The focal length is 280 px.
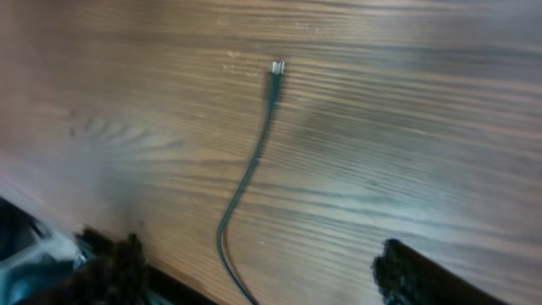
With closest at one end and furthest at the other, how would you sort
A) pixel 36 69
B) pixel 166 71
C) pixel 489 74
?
pixel 489 74 < pixel 166 71 < pixel 36 69

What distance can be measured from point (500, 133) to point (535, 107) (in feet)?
0.06

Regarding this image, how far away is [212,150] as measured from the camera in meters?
0.24

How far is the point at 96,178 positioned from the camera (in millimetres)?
357

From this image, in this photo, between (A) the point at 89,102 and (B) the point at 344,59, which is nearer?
(B) the point at 344,59

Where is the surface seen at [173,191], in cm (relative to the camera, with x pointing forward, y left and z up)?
(28.7, 10.0, -4.2)

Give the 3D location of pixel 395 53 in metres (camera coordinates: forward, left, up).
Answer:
(0.147, -0.069, 0.053)

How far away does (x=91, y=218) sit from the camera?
41.3 centimetres

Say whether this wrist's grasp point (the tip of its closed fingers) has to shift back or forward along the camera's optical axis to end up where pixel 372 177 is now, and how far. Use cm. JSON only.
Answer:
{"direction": "forward", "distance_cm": 8.3}

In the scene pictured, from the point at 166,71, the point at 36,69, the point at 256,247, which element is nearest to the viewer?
the point at 166,71

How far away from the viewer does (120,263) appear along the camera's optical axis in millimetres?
77

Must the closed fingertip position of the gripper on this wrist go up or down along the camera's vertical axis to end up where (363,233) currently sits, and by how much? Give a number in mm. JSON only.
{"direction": "down", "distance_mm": 24}

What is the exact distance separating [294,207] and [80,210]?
1.225ft

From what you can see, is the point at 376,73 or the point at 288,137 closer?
the point at 376,73

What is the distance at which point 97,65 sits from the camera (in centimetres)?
27.4

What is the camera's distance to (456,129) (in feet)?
0.48

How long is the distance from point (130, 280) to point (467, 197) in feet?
0.56

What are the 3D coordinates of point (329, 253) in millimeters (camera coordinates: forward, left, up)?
(216, -48, -81)

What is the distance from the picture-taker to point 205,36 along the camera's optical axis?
20.1 cm

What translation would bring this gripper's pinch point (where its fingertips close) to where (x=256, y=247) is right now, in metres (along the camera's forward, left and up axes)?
(0.161, 0.011, -0.055)

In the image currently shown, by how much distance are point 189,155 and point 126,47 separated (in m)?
0.11

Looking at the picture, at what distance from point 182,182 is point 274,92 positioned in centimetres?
14.2

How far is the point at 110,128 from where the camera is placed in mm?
301

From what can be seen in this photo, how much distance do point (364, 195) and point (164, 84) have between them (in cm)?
18.5

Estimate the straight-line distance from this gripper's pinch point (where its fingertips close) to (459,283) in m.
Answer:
0.06

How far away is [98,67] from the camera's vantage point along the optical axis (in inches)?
10.78

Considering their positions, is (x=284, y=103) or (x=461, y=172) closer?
(x=461, y=172)
